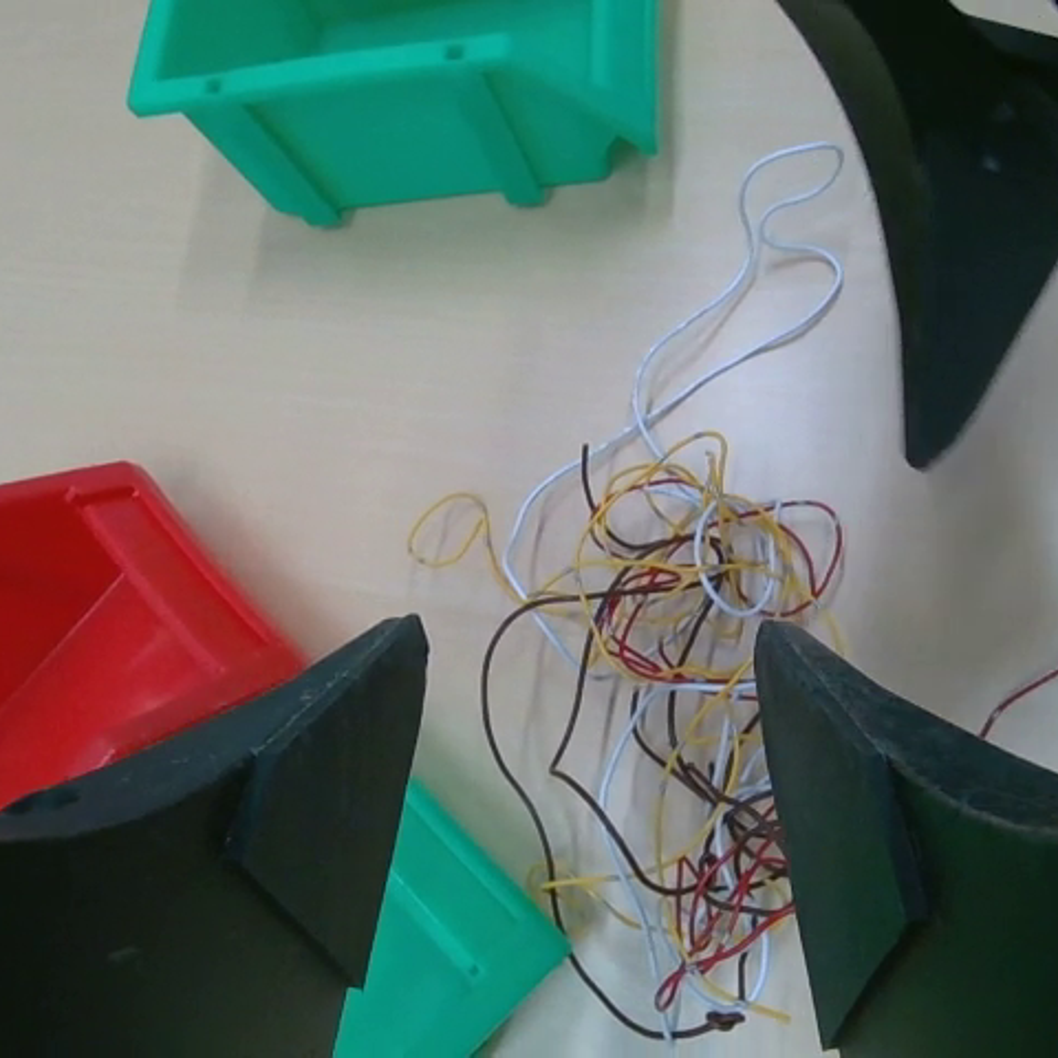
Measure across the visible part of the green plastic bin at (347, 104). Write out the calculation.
Real size ≈ 18.3 cm
Opposite edges: (135, 112), (657, 112)
Size in pixels = 657 - 135 = 522 px
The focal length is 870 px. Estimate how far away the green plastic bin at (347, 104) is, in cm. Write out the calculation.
Depth = focal length · real size / size in pixels = 870 · 18.3 / 522 = 30.5 cm
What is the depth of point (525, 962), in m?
0.236
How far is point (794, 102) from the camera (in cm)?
33.0
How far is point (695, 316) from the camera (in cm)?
31.0
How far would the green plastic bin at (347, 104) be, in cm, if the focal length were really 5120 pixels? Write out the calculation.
Depth = focal length · real size / size in pixels = 5120 · 18.3 / 522 = 179.5 cm
